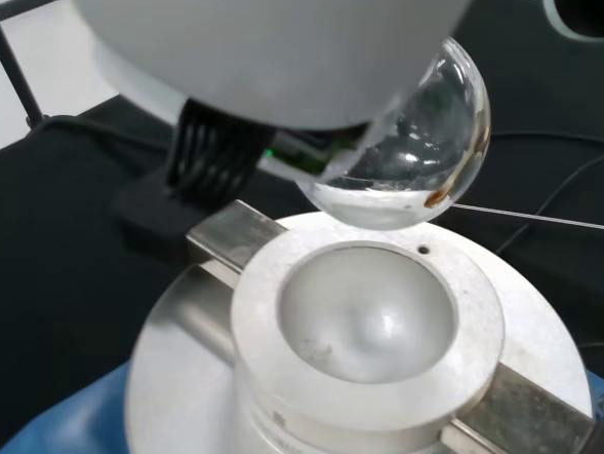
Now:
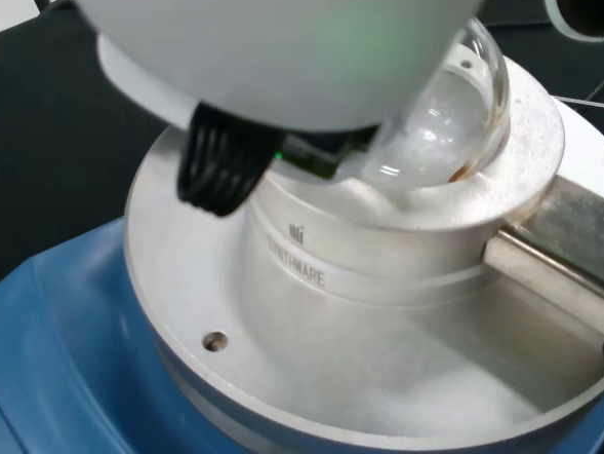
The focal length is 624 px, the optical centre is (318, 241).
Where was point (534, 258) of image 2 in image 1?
[480, 445]
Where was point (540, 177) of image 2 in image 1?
[484, 370]
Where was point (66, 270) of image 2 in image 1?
[67, 425]
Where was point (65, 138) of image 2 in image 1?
[55, 257]
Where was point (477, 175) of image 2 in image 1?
[432, 369]
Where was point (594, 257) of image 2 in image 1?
[528, 447]
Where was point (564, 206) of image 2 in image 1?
[504, 395]
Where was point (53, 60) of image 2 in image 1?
[43, 175]
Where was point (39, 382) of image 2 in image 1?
out of view
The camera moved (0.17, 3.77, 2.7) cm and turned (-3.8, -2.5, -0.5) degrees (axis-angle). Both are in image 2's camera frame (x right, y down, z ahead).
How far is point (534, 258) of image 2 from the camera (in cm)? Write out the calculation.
Same point in image 1: (480, 445)
Lens distortion: small
With the camera's turn undone = (480, 445) rotated by (3.8, 2.5, 0.5) degrees = (504, 404)
Disparity in y = 404 - 258 = 146 px
Pixels from centre = 404 - 241 = 163 px
Depth = (focal length × move down - pixels from centre × move ahead) / disparity = (624 × 3.77 - 163 × 2.7) / 146 = (2352.48 - 440.1) / 146 = 1912.38 / 146 = 13.1 cm
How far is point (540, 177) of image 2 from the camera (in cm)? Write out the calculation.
Same point in image 1: (484, 370)
Lens distortion: small
With the camera's turn undone = (484, 370) rotated by (3.8, 2.5, 0.5) degrees = (510, 330)
Disparity in y = 330 - 177 = 153 px
Pixels from centre = 330 - 241 = 89 px
Depth = (focal length × move down - pixels from centre × move ahead) / disparity = (624 × 3.77 - 89 × 2.7) / 153 = (2352.48 - 240.3) / 153 = 2112.18 / 153 = 13.8 cm
